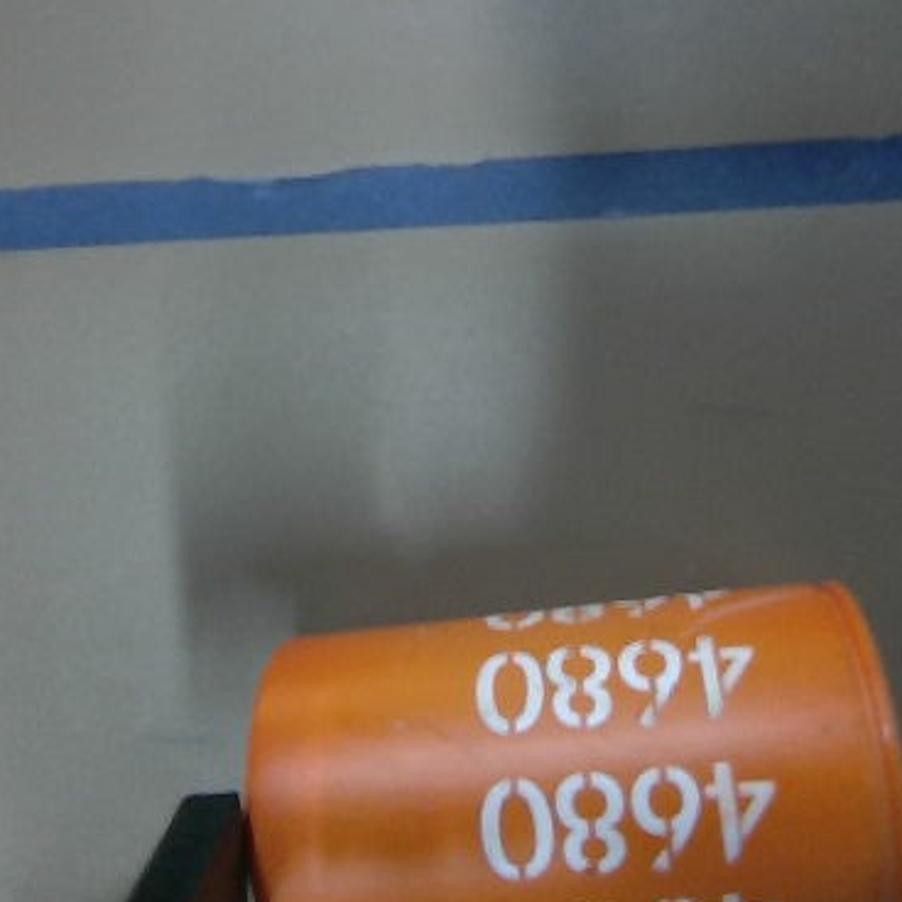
How far the fingers are from the orange plastic cylinder, in m? Number only. Answer: 0.031
